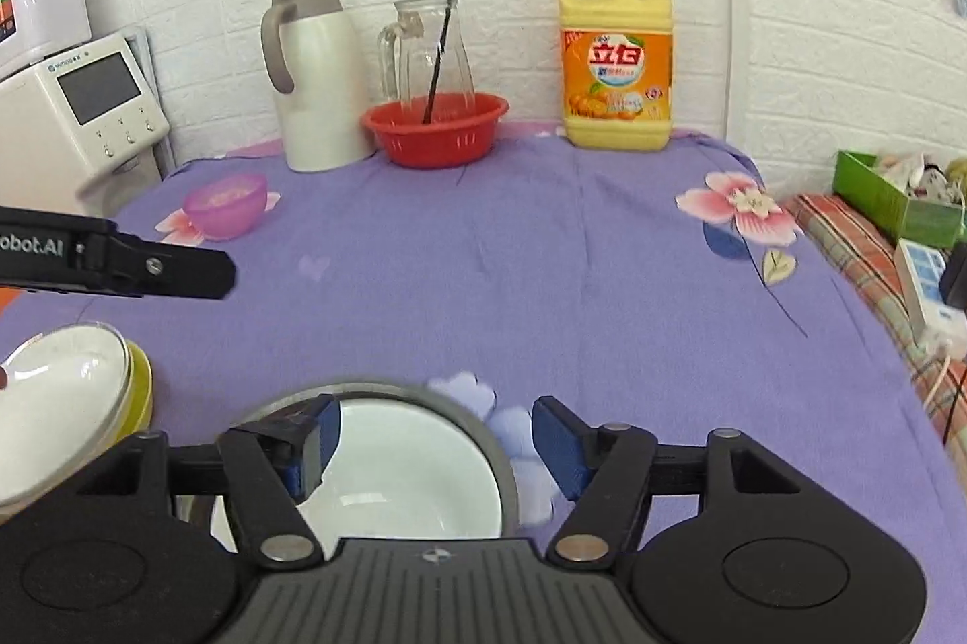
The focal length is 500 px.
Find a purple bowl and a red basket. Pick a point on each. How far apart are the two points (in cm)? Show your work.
Purple bowl: pixel (229, 207), depth ≈ 47.2 cm
Red basket: pixel (464, 140), depth ≈ 57.5 cm
Gap across the image ≈ 25.8 cm
Depth gap = 57.5 - 47.2 = 10.3 cm
Total distance = sqrt(gap across the image^2 + depth gap^2) = sqrt(25.8^2 + 10.3^2) = 27.8 cm
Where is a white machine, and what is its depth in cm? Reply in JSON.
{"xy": [60, 138], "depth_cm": 58.5}
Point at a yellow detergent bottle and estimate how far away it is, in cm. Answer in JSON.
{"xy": [617, 34], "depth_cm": 52.1}
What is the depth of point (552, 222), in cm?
45.2
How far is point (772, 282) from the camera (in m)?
0.328
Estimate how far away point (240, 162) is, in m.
0.732
